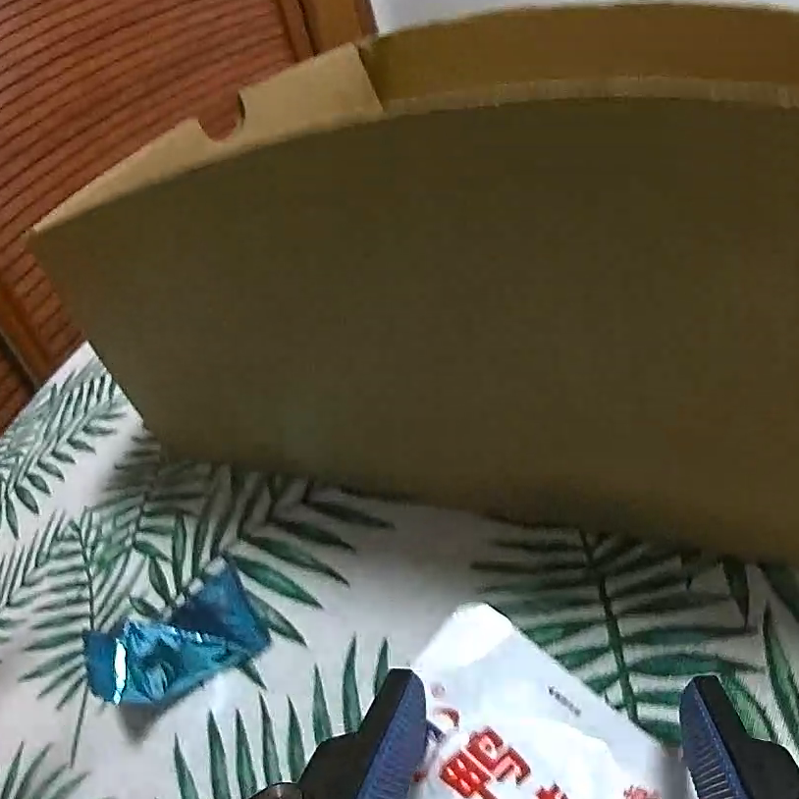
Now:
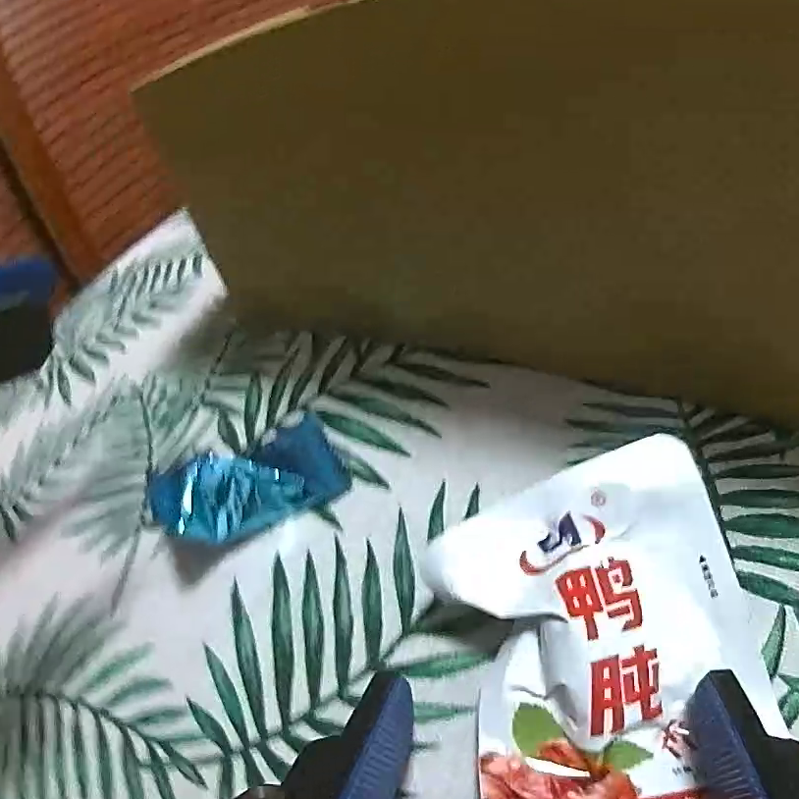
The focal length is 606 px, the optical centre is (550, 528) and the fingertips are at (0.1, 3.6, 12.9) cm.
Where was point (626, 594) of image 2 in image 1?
[503, 756]
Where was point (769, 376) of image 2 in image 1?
[678, 502]
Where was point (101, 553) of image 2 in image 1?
[56, 703]
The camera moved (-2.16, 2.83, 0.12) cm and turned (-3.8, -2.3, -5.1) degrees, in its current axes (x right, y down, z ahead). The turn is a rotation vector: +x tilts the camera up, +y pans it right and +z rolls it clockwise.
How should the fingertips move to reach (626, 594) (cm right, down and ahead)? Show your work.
Match in image 1: (503, 756)
Lens distortion: too large to triangulate
Depth ≈ 12.5 cm
Right of the camera = (x - centre x) · depth / focal length = (626 - 550) · 12.5 / 606 = 1.6 cm
Down from the camera = (y - centre y) · depth / focal length = (594 - 528) · 12.5 / 606 = 1.4 cm
Offset = (right, down, depth) - fingertips = (1.6, 1.4, 12.5) - (0.1, 3.6, 12.9) = (1.5, -2.2, -0.4) cm
Would the fingertips close on that exact spot? no
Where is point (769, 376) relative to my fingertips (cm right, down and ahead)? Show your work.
Match in image 1: (678, 502)
Lens distortion: too large to triangulate
Depth ≈ 15.1 cm
Right of the camera ≈ 5.8 cm
Down from the camera ≈ -4.1 cm
Offset = (right, down, depth) - fingertips = (5.8, -4.1, 15.1) - (0.1, 3.6, 12.9) = (5.7, -7.7, 2.2) cm
Would the fingertips close on that exact spot? no
